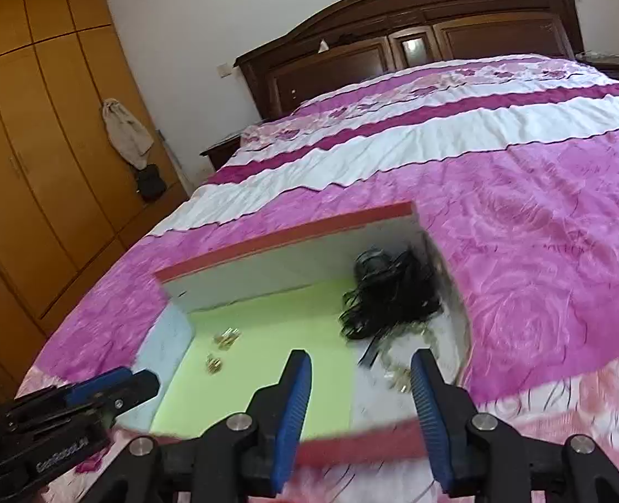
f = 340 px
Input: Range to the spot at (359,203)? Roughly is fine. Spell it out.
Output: Forty-six centimetres.
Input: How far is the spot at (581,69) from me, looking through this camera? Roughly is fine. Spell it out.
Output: Eighty-six centimetres.
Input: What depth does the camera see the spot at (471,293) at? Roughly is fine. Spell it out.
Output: Twenty-four centimetres.
